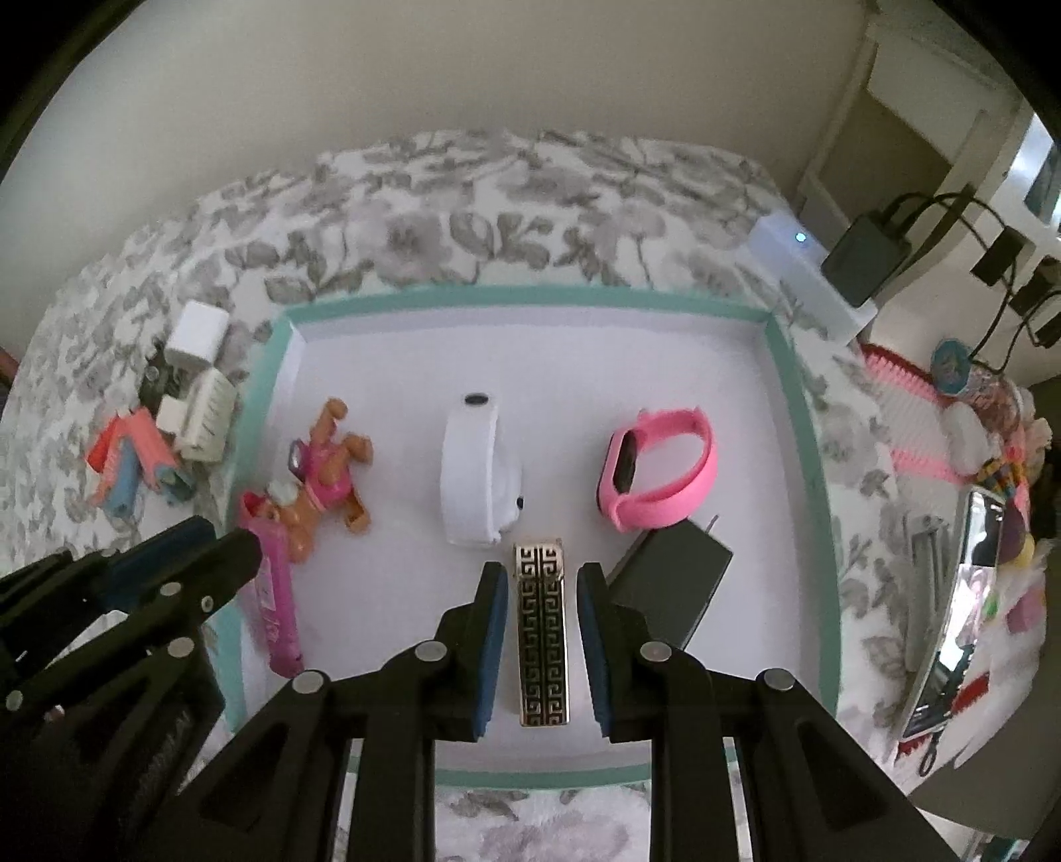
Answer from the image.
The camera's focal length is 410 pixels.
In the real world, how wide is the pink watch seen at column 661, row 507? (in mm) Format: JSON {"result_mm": 48}
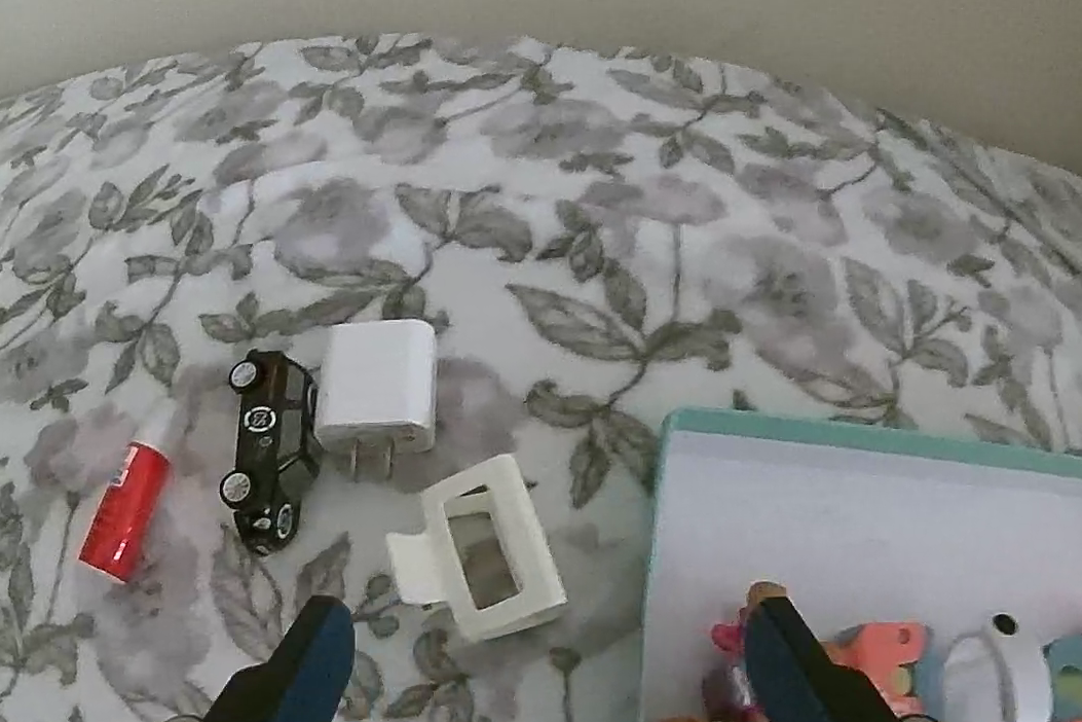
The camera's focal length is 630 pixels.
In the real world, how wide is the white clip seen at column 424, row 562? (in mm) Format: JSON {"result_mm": 47}
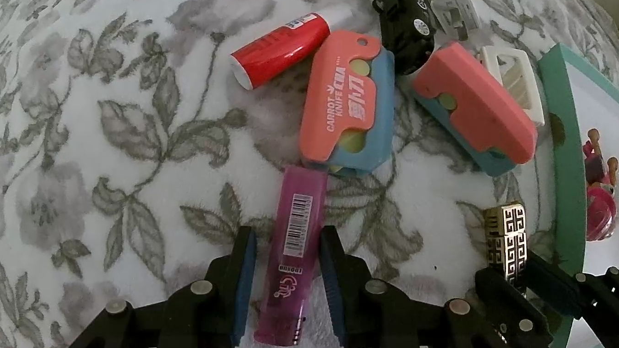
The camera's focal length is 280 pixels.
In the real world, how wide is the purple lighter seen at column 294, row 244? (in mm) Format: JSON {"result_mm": 19}
